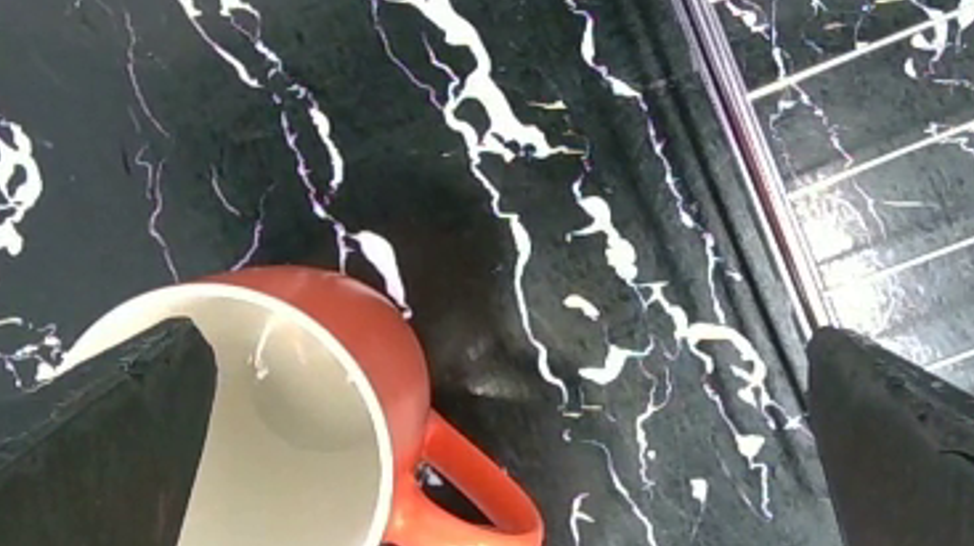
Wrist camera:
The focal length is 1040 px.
The straight-line distance between the gripper tips and the handle seen at <497, 491> is 14.3cm.
